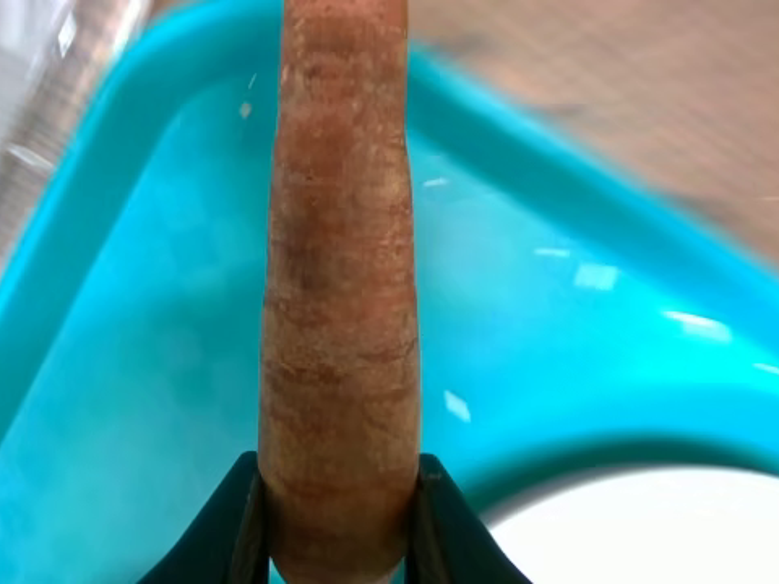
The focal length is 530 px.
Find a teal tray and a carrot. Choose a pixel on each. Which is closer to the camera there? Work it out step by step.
Teal tray: pixel (142, 373), depth ≈ 14.8 cm
Carrot: pixel (340, 278), depth ≈ 8.1 cm
Comparison: 8.1 < 14.8
Closer to the camera: carrot
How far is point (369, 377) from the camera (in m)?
0.080
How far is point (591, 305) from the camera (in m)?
0.145
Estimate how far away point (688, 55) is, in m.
0.136
